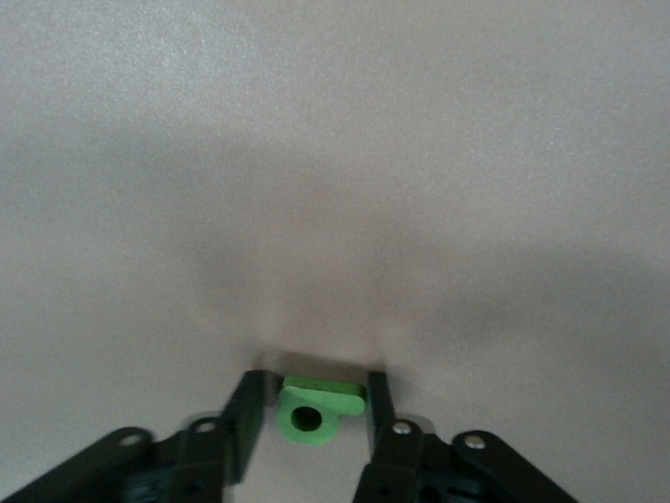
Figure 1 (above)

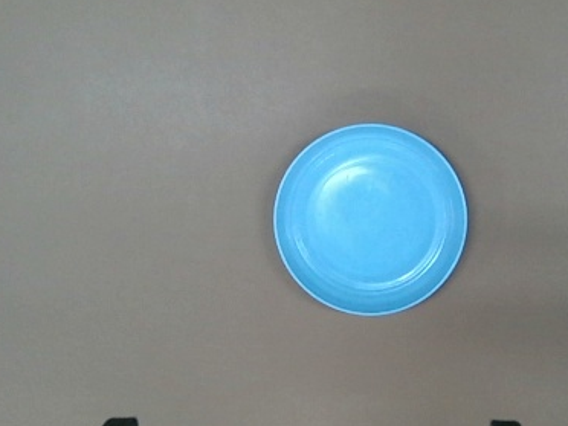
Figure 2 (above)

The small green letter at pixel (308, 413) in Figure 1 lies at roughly 156 millimeters from the camera.
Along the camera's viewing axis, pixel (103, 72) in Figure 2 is 661 millimeters out.
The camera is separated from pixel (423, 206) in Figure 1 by 140 millimeters.
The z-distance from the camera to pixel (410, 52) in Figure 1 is 130 millimeters.
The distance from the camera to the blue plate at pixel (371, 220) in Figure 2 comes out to 623 millimeters.
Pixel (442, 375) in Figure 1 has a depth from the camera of 152 millimeters.
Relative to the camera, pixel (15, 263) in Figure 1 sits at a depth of 152 millimeters.
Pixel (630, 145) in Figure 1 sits 132 millimeters from the camera.
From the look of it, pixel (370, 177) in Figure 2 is 619 millimeters from the camera.
